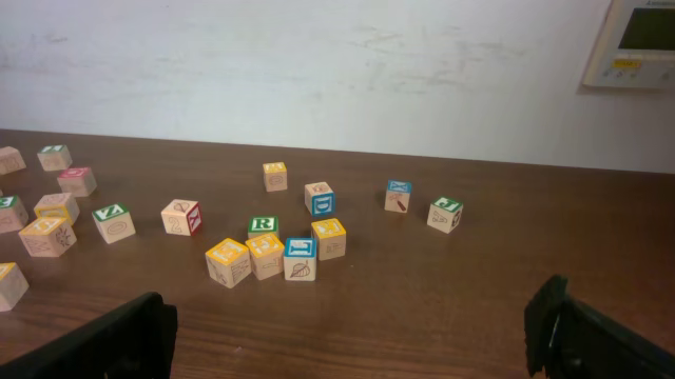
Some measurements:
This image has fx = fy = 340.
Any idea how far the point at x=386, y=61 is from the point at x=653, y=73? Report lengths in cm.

41.0 cm.

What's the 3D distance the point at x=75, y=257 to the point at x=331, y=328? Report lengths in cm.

28.8 cm.

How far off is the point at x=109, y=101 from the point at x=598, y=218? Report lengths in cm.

82.8 cm.

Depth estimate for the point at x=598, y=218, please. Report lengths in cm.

46.4 cm.

